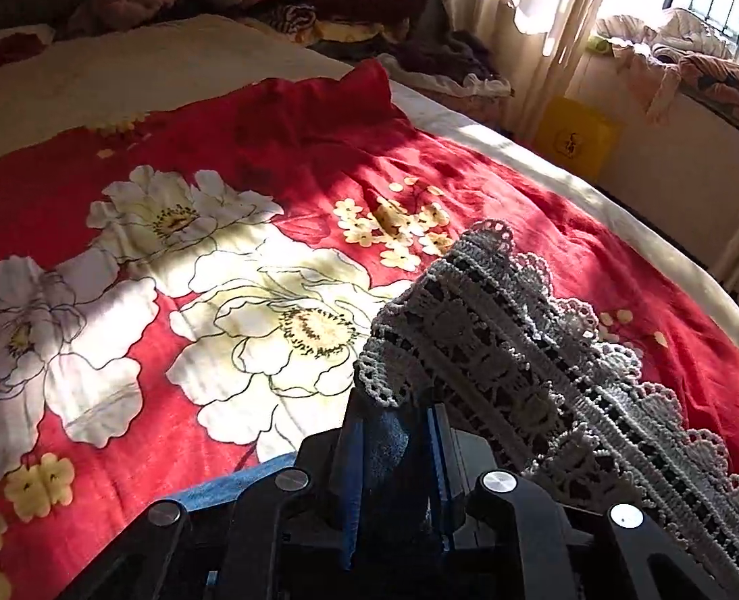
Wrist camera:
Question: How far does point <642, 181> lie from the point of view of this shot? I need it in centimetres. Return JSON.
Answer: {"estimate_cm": 134.9}

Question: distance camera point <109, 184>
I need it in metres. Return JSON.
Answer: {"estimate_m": 0.288}

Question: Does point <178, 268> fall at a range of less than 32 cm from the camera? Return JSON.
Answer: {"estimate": true}

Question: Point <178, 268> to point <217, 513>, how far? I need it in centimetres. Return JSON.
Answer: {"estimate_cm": 21.1}

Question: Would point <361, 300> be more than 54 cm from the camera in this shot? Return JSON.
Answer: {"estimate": false}

